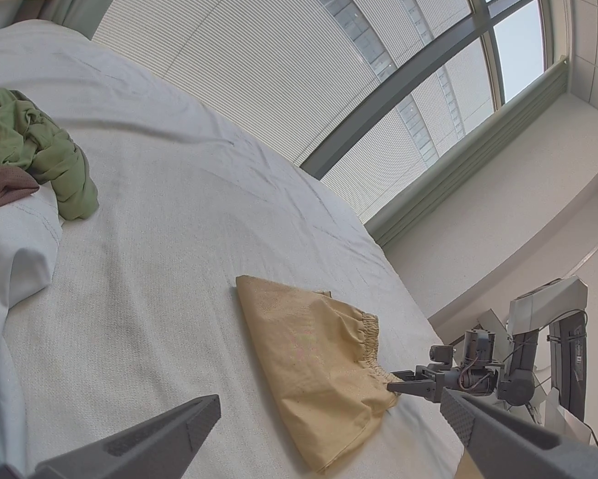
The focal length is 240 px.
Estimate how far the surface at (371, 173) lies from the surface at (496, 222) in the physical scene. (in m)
roughly 1.147 m

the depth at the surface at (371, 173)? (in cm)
Roughly 168.1 cm from the viewpoint.

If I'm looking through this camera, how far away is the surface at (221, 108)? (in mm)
Roughly 1138 mm from the viewpoint.

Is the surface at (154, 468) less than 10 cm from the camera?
yes

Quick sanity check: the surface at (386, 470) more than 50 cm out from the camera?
no

